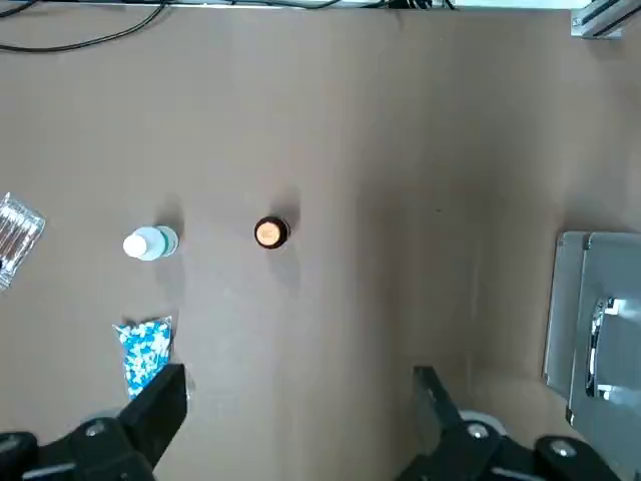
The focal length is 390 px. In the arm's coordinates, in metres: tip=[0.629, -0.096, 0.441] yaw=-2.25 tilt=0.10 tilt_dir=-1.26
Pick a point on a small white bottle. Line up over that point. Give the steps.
Small white bottle: at (147, 243)
Spot straight below the gripper: (306, 266)
Gap right in the picture ≈ -0.204 m
Gap up in the picture ≈ 0.041 m
Picture right, in the arm's axes = (cos(yaw), sin(yaw)) = (cos(-2.25), sin(-2.25)) = (-0.628, -0.778)
Picture up, in the arm's axes = (-sin(yaw), cos(yaw)) = (0.778, -0.628)
Move = gap right · picture right + gap up · picture up = -0.204 · (-0.628, -0.778) + 0.041 · (0.778, -0.628) = (0.160, 0.133) m
Goal = tip + move = (0.629, -0.096) + (0.160, 0.133) = (0.789, 0.037) m
Length of the move = √(0.160² + 0.133²) = 0.208 m
Lined up to begin with (within 0.02 m)? 0.208 ≥ 0.02, so no
